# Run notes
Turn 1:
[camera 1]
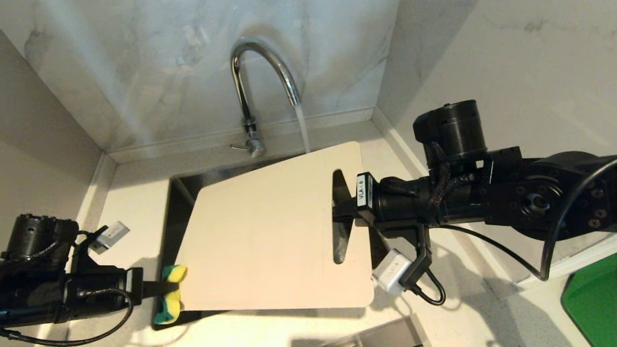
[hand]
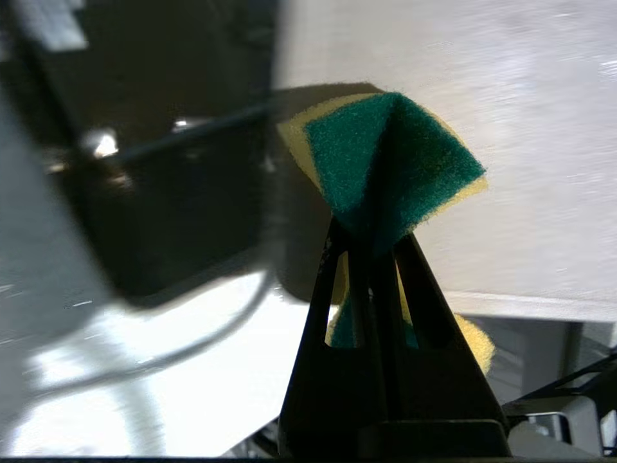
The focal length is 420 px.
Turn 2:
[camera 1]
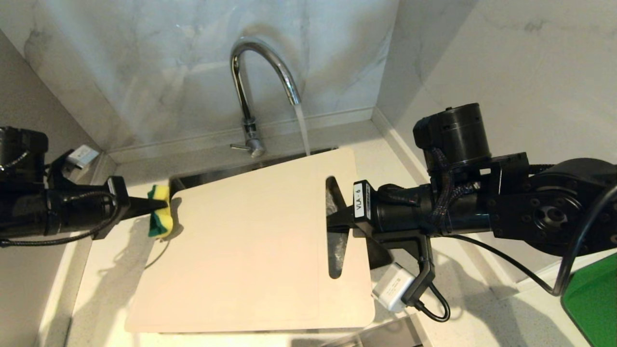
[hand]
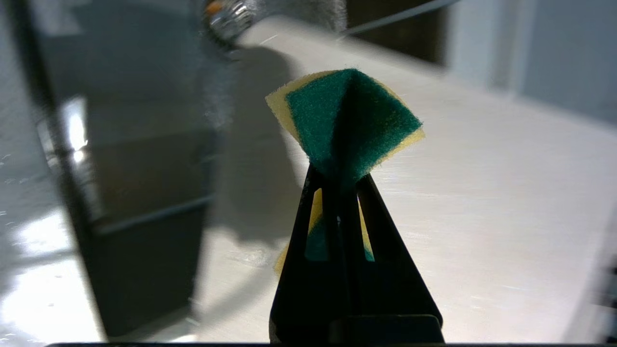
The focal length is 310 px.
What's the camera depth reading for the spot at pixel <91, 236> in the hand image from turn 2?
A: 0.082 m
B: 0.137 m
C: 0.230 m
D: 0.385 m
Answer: D
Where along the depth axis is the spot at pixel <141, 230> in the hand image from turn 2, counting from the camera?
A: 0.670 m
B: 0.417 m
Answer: B
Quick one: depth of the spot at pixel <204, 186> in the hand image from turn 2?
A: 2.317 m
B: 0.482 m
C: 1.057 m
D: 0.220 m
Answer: B
